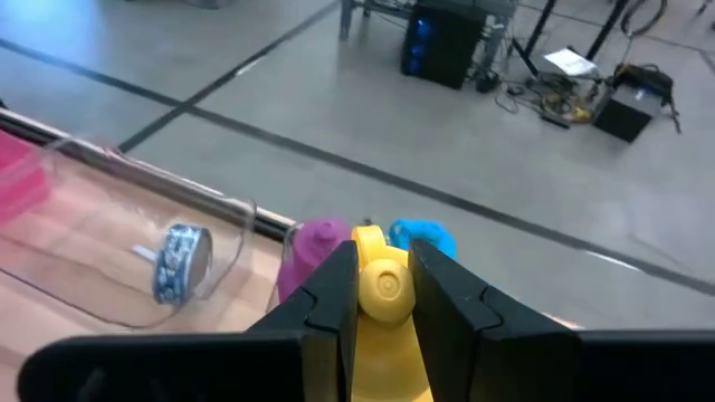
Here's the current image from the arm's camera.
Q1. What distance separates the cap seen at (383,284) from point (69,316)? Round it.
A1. 0.4 m.

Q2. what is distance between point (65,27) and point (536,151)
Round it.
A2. 3.3 m.

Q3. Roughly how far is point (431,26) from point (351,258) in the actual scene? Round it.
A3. 2.6 m.

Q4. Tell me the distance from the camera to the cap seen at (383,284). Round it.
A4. 0.1 m.

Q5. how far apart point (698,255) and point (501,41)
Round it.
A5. 1.7 m.

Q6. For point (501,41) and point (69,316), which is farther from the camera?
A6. Point (501,41).

